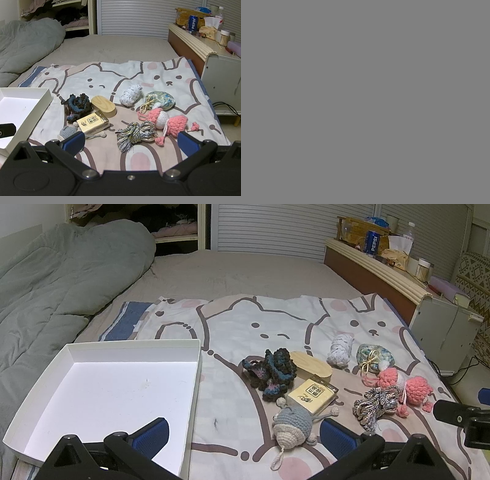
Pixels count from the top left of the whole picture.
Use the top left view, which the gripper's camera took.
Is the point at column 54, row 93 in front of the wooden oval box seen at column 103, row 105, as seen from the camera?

no

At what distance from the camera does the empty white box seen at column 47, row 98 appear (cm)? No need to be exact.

43 cm

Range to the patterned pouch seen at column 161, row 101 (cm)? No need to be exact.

39 cm

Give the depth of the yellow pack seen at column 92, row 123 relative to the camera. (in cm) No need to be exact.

34 cm

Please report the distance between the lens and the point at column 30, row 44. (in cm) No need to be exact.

80 cm

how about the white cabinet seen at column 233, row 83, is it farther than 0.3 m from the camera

yes

